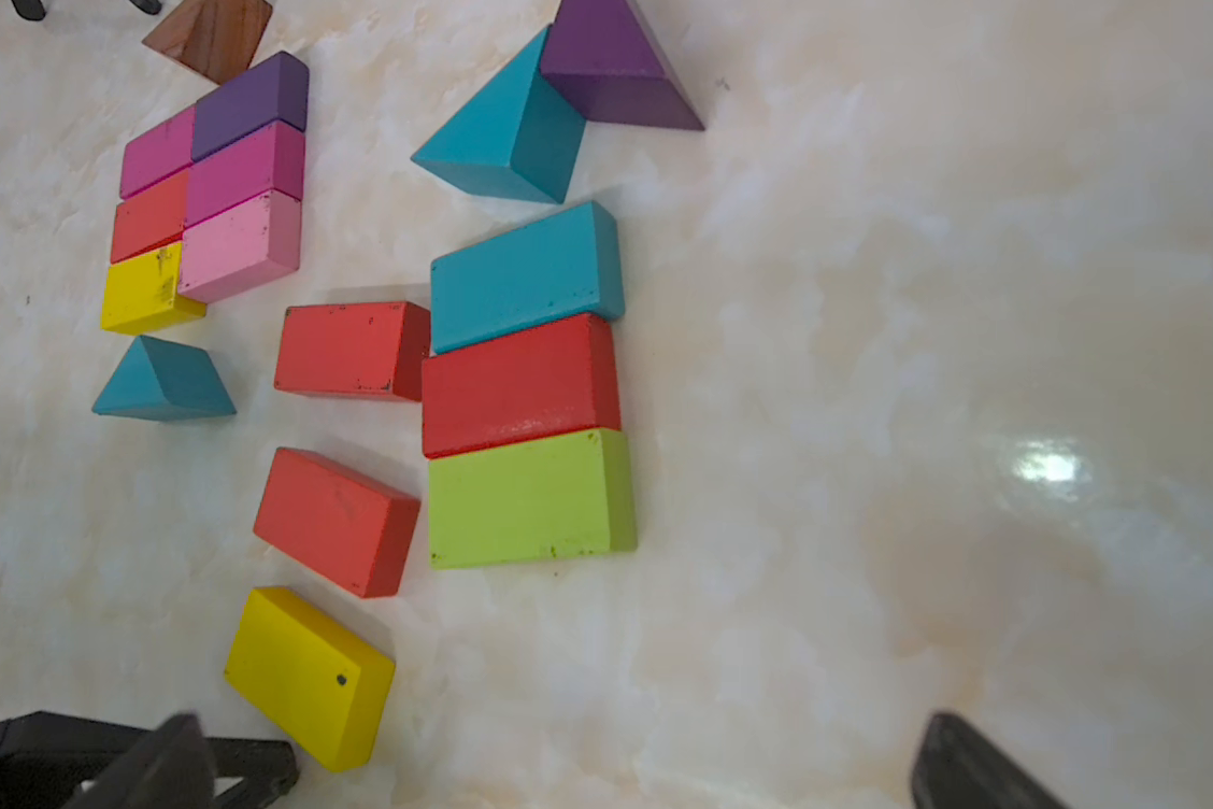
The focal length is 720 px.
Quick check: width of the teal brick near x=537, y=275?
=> Around 1.1 inches, I'd say.
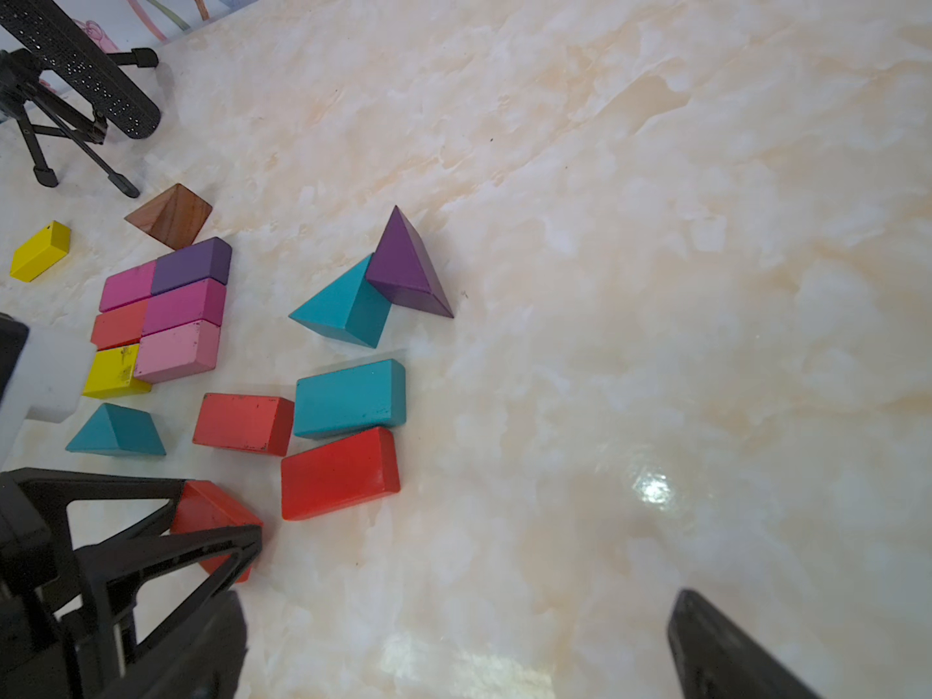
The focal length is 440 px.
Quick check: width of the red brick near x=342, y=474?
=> Around 1.2 inches, I'd say.
